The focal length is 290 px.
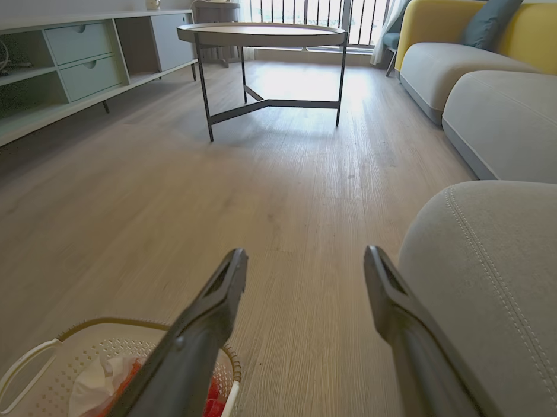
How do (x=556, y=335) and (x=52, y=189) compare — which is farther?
(x=52, y=189)

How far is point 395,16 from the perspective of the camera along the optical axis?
287.1 cm

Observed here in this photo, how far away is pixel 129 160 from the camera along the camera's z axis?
129.6cm

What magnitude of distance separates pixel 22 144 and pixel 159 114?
2.202 ft

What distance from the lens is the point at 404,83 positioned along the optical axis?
217.0 cm

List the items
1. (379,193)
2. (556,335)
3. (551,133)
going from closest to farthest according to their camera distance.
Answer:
1. (556,335)
2. (551,133)
3. (379,193)

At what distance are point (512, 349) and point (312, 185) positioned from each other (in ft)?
2.89

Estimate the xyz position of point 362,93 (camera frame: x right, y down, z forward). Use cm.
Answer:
(63.2, -87.4, 218.5)

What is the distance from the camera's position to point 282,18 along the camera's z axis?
3273 mm

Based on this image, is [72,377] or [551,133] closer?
[72,377]

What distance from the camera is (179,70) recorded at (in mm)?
2805

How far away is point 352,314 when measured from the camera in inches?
25.13

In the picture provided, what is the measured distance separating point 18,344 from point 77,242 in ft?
1.04

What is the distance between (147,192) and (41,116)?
0.61 metres

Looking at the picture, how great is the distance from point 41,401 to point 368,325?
0.56m

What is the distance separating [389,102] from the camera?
199.0 cm

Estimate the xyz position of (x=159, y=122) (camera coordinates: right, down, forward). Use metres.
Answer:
(-0.662, -0.481, 1.691)

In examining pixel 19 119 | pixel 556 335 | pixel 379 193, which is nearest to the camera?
pixel 556 335

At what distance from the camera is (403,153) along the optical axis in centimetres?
129.5

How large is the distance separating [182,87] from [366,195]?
6.146 ft

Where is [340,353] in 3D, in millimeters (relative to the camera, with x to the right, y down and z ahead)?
(122, 284, 568)

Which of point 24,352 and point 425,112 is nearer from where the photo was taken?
point 24,352

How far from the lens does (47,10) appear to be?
1574 millimetres
